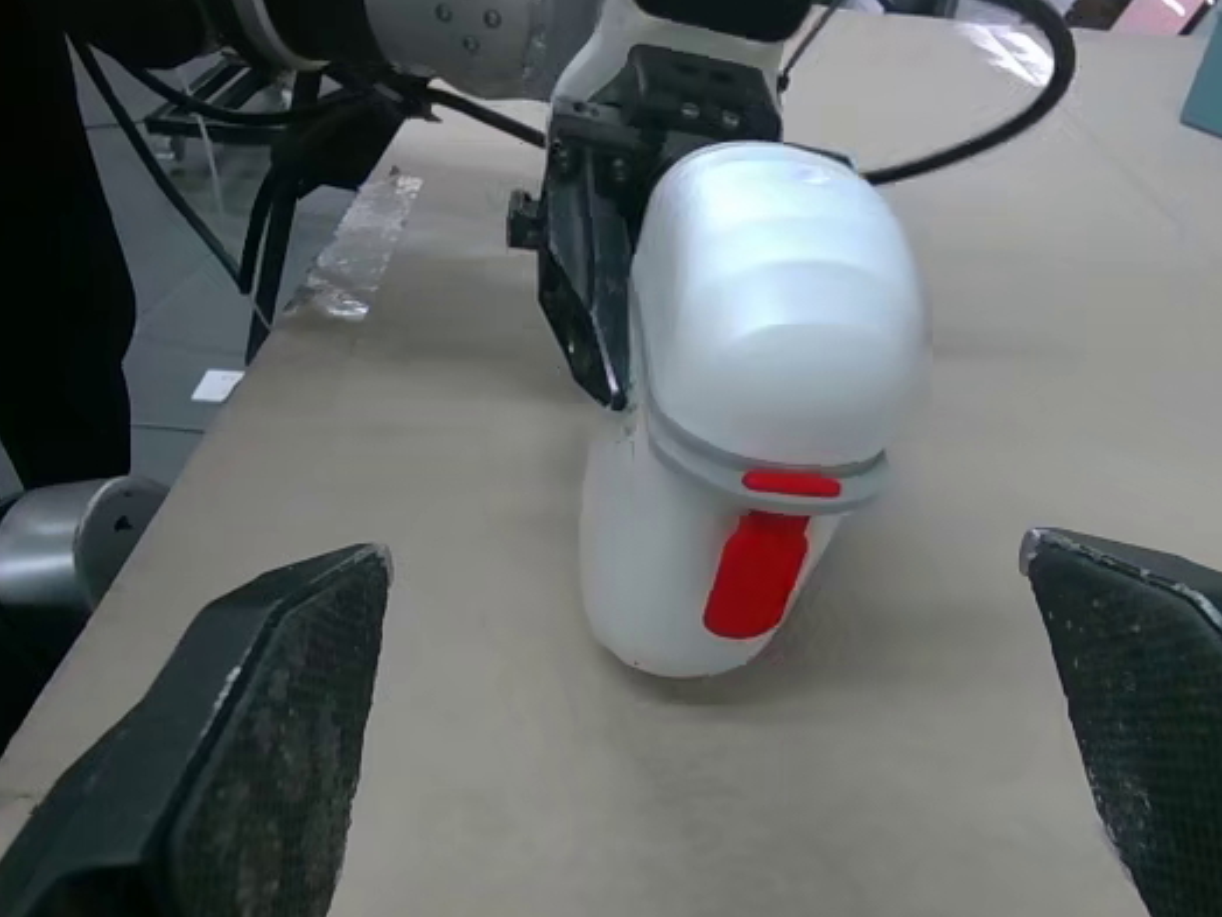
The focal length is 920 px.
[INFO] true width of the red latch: 0.014 m
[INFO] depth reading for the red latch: 0.161 m
